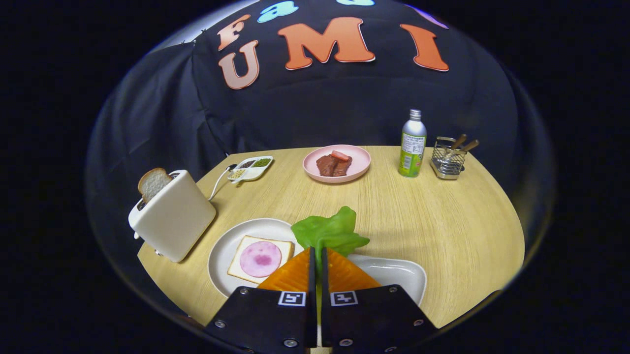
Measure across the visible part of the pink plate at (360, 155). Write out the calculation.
Actual size ~ 20.4 cm
Edge pixels: (303, 166), (370, 160)
Size in the image = sqrt((370 - 303)**2 + (166 - 160)**2) = 67 px
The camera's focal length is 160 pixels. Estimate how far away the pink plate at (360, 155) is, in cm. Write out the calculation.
Distance from the camera = focal length * actual size / size in the image = 160 * 20.4 / 67 = 48.7 cm
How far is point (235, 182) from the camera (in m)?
0.485
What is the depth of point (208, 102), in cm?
72.1
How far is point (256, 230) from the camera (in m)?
0.305
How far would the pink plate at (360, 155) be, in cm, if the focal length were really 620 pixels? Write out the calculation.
Distance from the camera = focal length * actual size / size in the image = 620 * 20.4 / 67 = 188.8 cm
